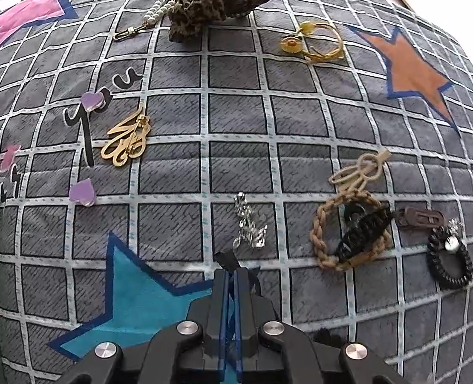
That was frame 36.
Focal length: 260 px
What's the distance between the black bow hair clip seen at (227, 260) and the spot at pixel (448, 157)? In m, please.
approx. 0.22 m
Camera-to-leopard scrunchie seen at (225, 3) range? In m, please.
approx. 0.16 m
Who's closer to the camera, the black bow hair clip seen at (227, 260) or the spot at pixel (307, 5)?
the black bow hair clip seen at (227, 260)
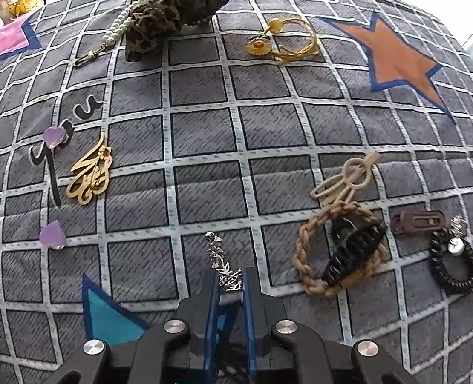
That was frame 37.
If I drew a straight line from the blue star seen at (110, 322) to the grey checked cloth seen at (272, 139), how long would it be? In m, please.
approx. 0.14 m
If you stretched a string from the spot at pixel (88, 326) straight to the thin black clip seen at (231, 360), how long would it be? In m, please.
approx. 0.08 m
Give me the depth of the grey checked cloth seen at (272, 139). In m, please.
approx. 0.16 m
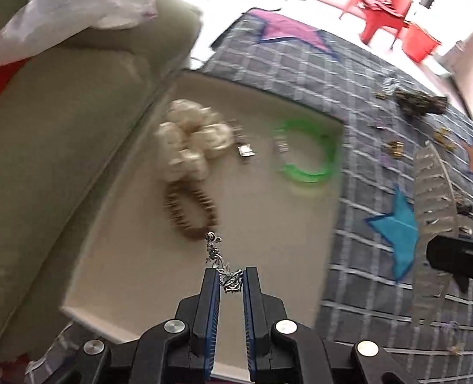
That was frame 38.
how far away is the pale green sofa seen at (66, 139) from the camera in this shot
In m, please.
approx. 0.38 m
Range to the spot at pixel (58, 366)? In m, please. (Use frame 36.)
approx. 0.11 m
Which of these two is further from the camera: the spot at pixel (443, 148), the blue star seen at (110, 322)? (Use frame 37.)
the spot at pixel (443, 148)
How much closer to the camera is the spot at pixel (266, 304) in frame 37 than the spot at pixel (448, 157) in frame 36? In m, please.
0.10 m
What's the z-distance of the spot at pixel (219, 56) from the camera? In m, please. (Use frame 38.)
approx. 0.36 m
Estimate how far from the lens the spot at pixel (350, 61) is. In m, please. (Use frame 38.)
approx. 0.42 m
